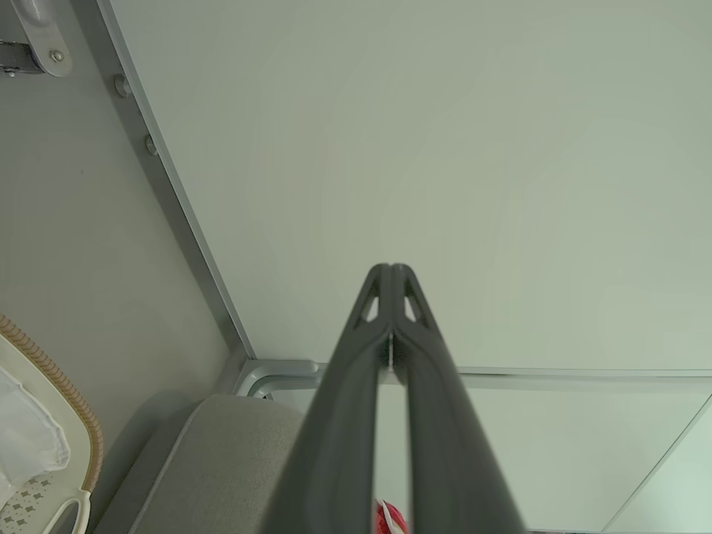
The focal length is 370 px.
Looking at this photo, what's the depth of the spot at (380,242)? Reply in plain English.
66.7 centimetres.
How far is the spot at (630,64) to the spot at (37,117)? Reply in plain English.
I'd say 78.5 centimetres.
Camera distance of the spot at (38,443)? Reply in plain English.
39.7 centimetres from the camera.
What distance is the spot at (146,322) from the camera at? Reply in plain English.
Looks like 68.3 centimetres.
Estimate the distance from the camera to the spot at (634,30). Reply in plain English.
The camera is 40.8 centimetres from the spot at (634,30).
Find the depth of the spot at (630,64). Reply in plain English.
The depth is 43.0 centimetres.
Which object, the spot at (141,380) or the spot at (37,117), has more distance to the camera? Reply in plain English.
The spot at (141,380), it's more distant.
